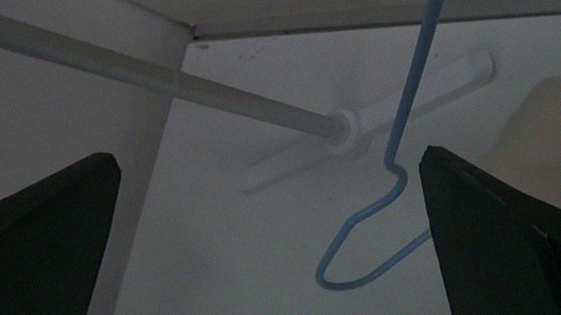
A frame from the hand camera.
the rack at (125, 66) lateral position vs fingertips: 11.8 cm left
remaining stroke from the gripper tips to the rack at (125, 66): 19.7 cm
